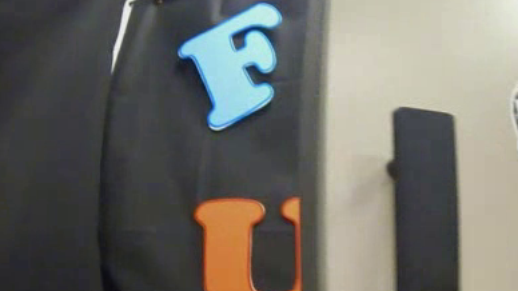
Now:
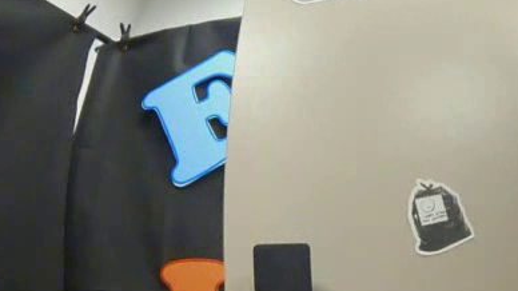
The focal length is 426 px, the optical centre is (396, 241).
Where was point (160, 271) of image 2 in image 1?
[195, 211]
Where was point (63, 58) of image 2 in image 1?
[99, 11]
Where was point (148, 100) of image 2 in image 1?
[185, 49]
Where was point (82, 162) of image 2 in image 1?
[117, 108]
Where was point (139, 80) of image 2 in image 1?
[175, 31]
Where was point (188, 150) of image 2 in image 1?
[225, 95]
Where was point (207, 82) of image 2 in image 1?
[244, 32]
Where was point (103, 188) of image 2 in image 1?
[139, 134]
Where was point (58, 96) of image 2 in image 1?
[94, 47]
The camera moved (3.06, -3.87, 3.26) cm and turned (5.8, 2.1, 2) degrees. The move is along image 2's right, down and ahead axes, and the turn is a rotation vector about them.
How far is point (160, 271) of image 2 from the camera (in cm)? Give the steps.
Same point in image 1: (195, 211)
Lens distortion: too large to triangulate
Depth ≈ 74.9 cm
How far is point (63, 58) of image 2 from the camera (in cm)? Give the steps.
Same point in image 1: (99, 11)
Lens distortion: too large to triangulate
Depth ≈ 69.1 cm
